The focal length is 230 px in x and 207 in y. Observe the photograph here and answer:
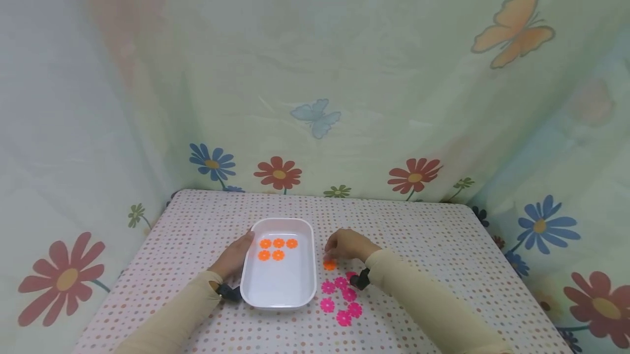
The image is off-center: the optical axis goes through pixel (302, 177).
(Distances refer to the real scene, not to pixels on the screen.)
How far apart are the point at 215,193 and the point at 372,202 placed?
0.544 metres

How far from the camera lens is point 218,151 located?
68.4cm

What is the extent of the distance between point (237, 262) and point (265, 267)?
0.103 metres

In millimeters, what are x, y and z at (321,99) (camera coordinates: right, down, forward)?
(46, -205, 555)

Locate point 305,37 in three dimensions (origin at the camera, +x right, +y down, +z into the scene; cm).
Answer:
(0.5, -31.1, 46.7)

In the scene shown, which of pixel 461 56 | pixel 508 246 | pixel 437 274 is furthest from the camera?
pixel 508 246

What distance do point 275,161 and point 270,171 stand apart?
0.049 meters

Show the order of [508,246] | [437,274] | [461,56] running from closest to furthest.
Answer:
[461,56]
[437,274]
[508,246]

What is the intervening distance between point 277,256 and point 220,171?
34.3 cm

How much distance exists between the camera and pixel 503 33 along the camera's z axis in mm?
468

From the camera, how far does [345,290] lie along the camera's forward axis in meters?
0.561

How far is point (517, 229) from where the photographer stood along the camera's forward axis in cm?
68.7

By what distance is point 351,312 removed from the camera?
0.524 m

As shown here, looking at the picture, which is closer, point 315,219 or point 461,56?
point 461,56

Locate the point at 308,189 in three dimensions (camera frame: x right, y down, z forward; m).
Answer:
(0.021, 0.042, 0.795)

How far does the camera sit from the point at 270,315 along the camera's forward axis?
51.3 cm

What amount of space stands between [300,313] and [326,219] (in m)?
0.301

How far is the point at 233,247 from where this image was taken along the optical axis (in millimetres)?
565

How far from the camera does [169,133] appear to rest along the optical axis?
655mm

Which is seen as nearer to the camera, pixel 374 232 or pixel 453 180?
pixel 374 232

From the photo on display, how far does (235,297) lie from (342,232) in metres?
0.298

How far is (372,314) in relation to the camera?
520 mm
